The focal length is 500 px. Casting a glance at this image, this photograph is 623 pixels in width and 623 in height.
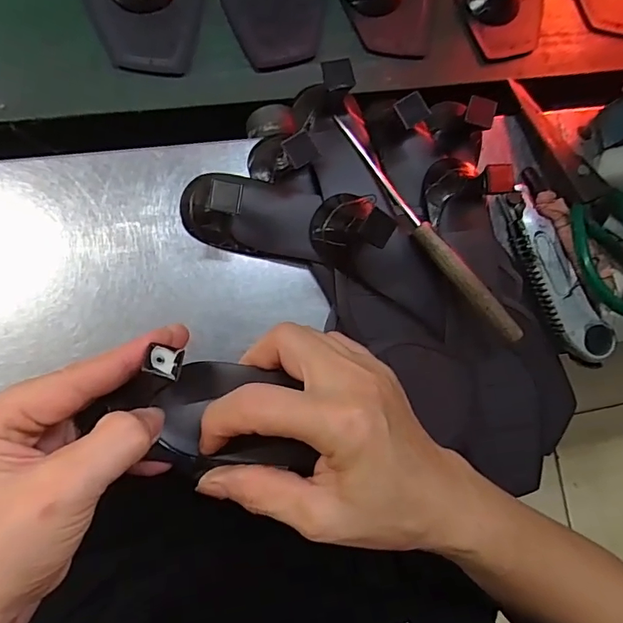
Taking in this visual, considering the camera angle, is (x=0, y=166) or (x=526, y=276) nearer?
(x=0, y=166)

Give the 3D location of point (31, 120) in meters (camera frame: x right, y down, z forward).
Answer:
(-0.203, -0.139, 0.360)

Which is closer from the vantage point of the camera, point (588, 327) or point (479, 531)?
point (479, 531)

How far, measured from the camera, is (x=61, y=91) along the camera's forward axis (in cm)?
36.4

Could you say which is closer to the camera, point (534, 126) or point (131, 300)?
point (131, 300)

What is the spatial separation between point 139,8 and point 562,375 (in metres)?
0.432

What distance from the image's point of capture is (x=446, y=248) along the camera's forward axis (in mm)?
335

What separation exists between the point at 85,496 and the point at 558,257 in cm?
35.6

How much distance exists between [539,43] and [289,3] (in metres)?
0.223

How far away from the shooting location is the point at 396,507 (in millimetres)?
220

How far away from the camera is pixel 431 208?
36.0 centimetres

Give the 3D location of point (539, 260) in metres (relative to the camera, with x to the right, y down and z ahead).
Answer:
(0.175, -0.039, 0.380)

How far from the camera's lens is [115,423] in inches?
8.14

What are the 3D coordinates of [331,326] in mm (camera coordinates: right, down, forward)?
(14, 11, 362)

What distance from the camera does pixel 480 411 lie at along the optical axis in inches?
13.99

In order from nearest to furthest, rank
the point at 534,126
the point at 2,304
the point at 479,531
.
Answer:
the point at 479,531 → the point at 2,304 → the point at 534,126

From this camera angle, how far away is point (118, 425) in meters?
0.206

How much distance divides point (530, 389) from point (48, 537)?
0.330m

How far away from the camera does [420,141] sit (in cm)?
37.1

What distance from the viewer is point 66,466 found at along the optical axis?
194mm

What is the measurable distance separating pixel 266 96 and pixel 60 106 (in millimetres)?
152

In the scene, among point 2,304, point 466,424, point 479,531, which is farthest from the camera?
point 466,424

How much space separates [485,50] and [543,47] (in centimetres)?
6.1
